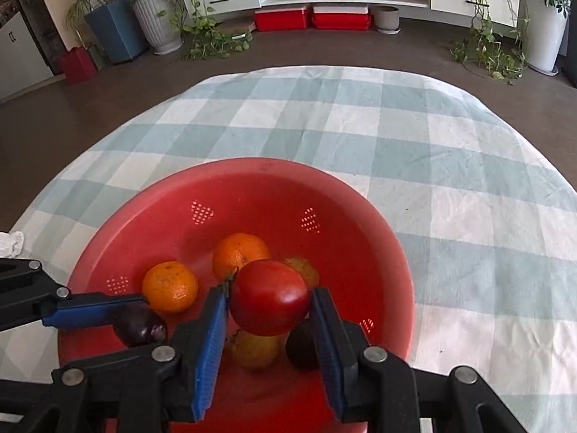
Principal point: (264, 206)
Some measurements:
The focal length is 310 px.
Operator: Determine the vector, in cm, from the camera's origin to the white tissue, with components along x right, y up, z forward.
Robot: [-30.2, -3.1, 26.4]
